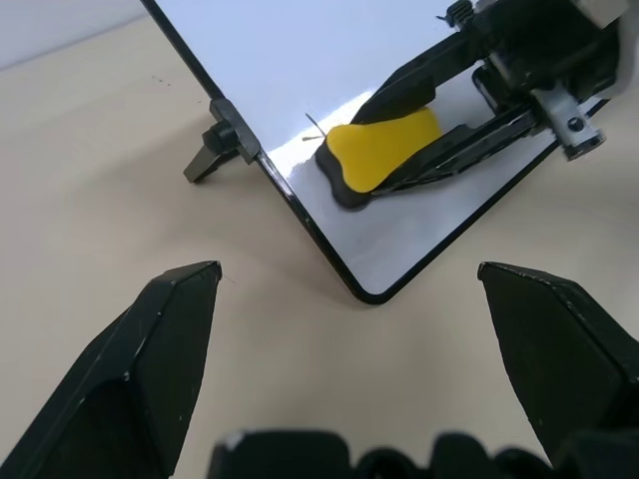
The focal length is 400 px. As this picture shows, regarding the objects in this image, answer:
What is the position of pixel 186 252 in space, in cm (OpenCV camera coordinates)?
(-7.2, 0.6, 21.5)

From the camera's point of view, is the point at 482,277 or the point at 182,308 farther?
the point at 482,277

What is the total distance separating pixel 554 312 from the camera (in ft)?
0.241

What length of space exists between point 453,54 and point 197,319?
16.0cm

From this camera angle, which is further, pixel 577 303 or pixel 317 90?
pixel 317 90

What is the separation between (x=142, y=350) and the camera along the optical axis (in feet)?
0.202

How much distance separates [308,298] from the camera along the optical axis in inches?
7.78

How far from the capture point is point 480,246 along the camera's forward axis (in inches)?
8.32

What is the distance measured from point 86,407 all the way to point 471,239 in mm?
199

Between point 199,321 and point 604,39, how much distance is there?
0.575 ft

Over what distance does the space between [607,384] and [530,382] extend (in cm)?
2.1

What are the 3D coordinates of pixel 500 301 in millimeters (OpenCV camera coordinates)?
(44, 15, 95)

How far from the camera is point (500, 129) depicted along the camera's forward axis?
17.1cm

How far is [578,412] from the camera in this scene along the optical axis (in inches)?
2.66

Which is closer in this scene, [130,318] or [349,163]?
[130,318]

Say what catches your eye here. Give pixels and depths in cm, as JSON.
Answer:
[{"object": "small yellow block eraser", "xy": [384, 150], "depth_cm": 18.0}]

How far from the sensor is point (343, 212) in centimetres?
18.7

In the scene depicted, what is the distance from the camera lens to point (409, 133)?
0.618 feet
